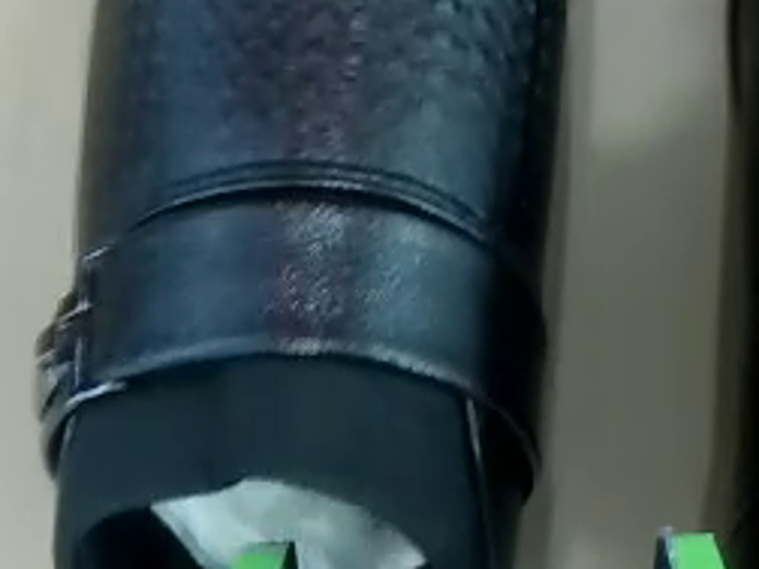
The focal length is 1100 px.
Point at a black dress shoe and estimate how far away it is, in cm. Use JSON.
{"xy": [293, 353], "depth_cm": 13.6}
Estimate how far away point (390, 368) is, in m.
0.139
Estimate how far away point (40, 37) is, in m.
0.214
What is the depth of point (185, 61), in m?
0.151
